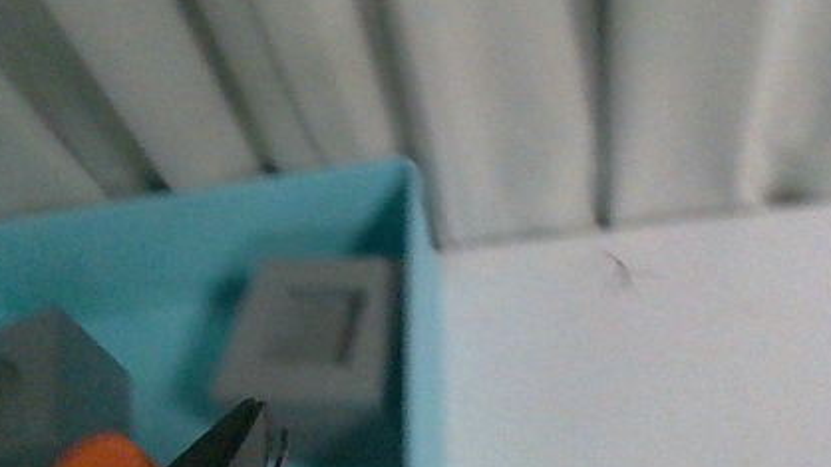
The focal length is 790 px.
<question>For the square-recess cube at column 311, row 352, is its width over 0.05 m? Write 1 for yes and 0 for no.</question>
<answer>1</answer>
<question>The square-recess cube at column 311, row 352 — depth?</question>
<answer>0.403 m</answer>
